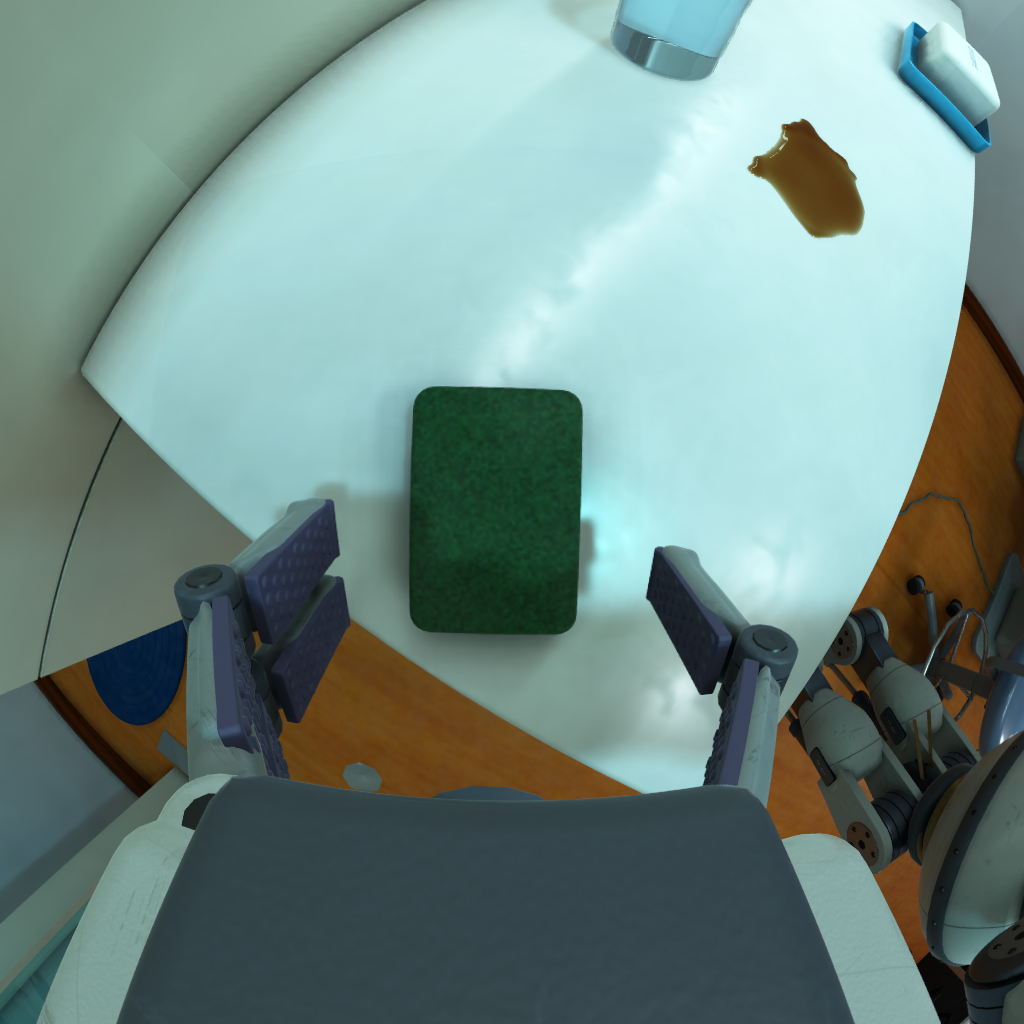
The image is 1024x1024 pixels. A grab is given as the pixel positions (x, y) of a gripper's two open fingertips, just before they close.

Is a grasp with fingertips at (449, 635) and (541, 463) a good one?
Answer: No

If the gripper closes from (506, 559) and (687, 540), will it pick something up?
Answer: No

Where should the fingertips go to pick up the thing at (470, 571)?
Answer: [[394, 509], [594, 511]]

